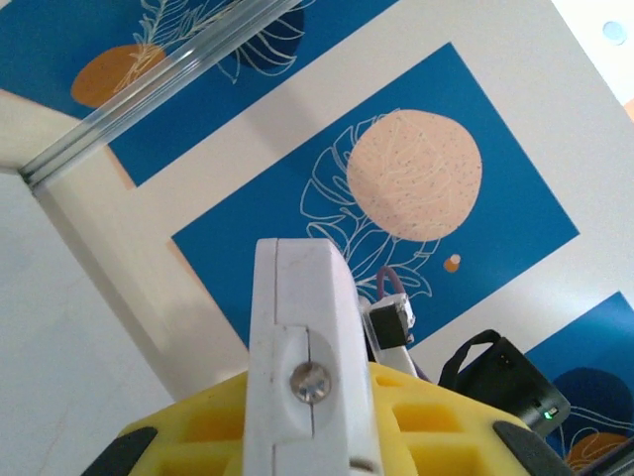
Tell me how far into the scene the spot at (417, 95) sits, measured from the camera.
27.1 in.
I'm checking: the spot at (163, 157) further than 20 in from the camera?
Yes.
Depth of the spot at (553, 318) from the viewer?
27.2 in.
